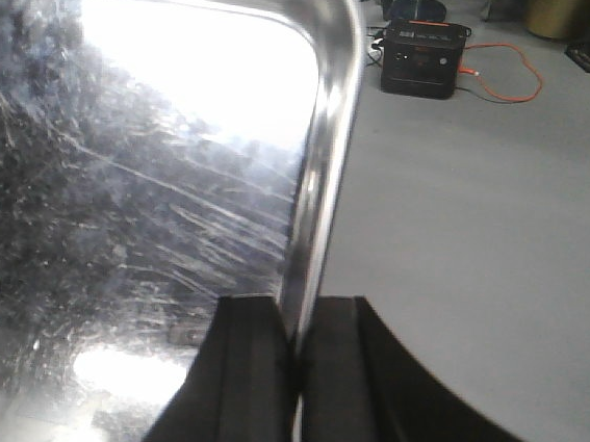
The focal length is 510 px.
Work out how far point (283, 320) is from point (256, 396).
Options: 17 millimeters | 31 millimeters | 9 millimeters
31 millimeters
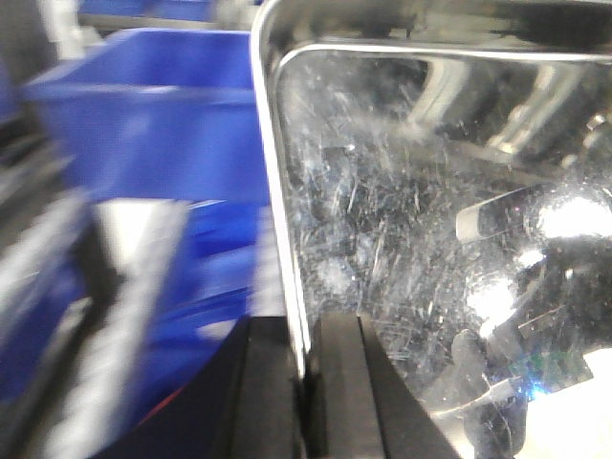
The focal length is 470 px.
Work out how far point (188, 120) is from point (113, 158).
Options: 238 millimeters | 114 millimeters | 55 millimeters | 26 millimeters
114 millimeters
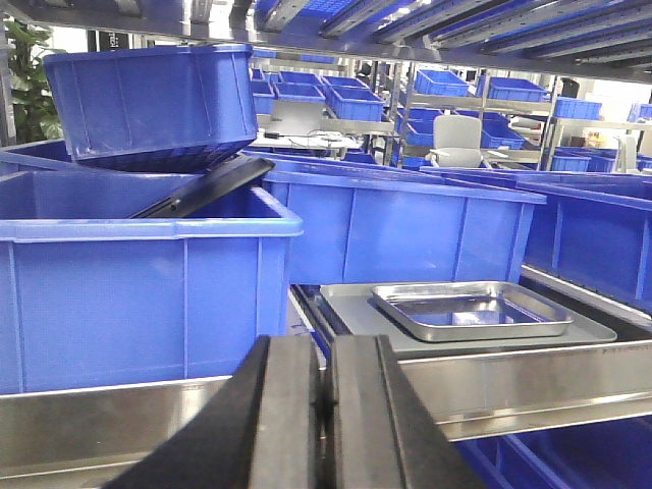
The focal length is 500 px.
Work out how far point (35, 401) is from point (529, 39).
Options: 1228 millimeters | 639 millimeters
1228 millimeters
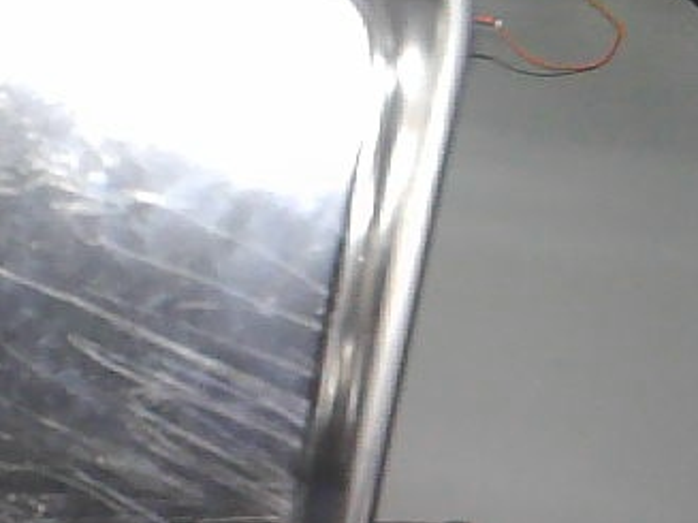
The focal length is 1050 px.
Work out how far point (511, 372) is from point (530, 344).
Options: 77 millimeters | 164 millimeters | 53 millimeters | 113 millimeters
77 millimeters
